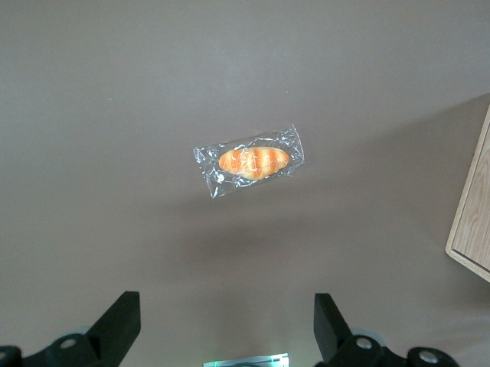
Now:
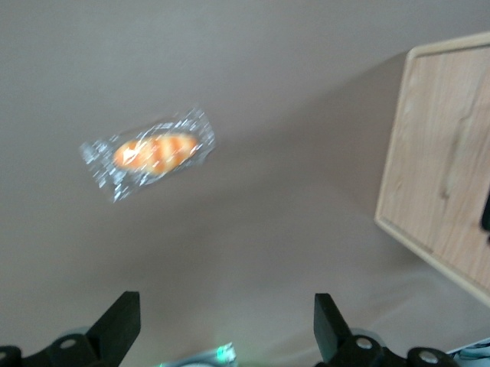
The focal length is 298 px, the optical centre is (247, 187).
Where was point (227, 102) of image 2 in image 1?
[319, 124]
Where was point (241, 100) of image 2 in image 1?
[332, 124]
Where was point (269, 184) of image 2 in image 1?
[346, 202]
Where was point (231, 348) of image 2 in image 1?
[286, 358]
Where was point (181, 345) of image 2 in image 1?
[242, 343]
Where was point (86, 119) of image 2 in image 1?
[203, 127]
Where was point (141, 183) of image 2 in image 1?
[237, 185]
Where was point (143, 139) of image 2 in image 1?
[246, 148]
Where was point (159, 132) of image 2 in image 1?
[259, 144]
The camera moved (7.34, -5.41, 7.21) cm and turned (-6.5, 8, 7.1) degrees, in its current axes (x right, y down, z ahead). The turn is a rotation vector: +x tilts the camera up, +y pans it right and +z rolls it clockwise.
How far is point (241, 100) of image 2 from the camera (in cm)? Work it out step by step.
Match in image 1: (332, 124)
Lens distortion: small
With the camera's turn undone = (332, 124) rotated by (6.5, -8, -7.1) degrees = (280, 82)
Shift in x = 280 - 241 = 39 px
Pixels from centre = 280 - 247 = 33 px
Depth = (focal length * move right - pixels from centre * move ahead) / shift = (298 * 7.34 - 33 * 7.21) / 39 = (2187.32 - 237.93) / 39 = 1949.39 / 39 = 50.0 cm
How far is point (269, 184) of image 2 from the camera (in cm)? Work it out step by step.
Match in image 1: (346, 202)
Lens distortion: small
With the camera's turn undone = (346, 202) rotated by (6.5, -8, -7.1) degrees = (301, 159)
Shift in x = 301 - 269 = 32 px
Pixels from centre = 301 - 247 = 54 px
Depth = (focal length * move right - pixels from centre * move ahead) / shift = (298 * 7.34 - 54 * 7.21) / 32 = (2187.32 - 389.34) / 32 = 1797.98 / 32 = 56.2 cm
